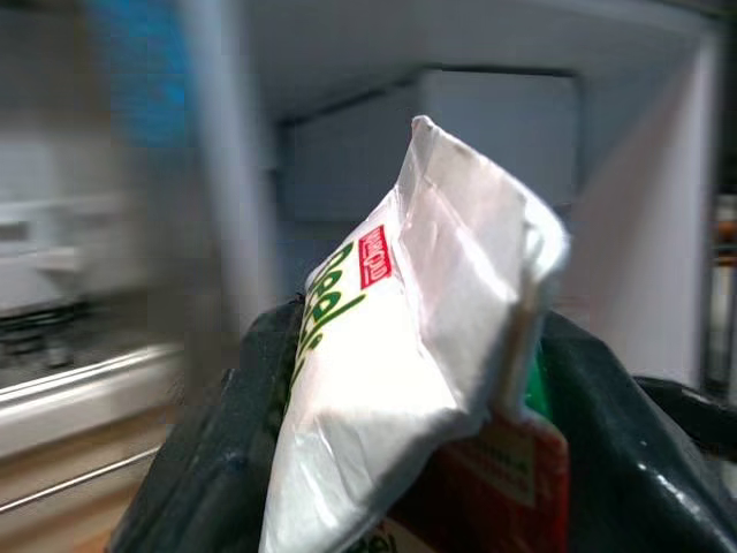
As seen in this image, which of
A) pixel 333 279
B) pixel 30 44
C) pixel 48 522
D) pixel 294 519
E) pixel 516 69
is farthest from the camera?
pixel 30 44

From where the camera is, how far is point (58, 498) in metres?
0.491

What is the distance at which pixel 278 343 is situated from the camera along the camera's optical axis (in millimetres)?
75

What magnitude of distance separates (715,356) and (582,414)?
0.424 m

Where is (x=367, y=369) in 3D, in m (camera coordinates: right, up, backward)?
(0.000, -0.012, -0.060)

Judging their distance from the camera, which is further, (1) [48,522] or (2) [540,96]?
(1) [48,522]

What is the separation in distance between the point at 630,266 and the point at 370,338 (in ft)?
1.397

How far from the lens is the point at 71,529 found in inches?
19.88

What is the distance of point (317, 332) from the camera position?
0.072m

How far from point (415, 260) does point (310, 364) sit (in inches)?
0.85

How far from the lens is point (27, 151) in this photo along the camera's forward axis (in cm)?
85.5

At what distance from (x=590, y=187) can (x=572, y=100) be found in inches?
3.14

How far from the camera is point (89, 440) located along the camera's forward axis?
506 millimetres

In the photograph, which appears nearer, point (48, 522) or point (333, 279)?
point (333, 279)

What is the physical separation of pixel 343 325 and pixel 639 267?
0.423m

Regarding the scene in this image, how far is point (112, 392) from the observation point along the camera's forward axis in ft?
1.695

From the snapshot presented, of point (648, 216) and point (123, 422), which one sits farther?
point (123, 422)

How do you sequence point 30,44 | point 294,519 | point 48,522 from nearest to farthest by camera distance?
point 294,519, point 48,522, point 30,44

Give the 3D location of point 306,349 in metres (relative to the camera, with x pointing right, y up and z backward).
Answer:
(-0.010, -0.011, -0.070)

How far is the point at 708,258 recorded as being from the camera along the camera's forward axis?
1.233 ft

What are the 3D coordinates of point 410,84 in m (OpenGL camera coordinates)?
(0.030, 0.146, -0.351)

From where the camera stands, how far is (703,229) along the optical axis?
373 millimetres
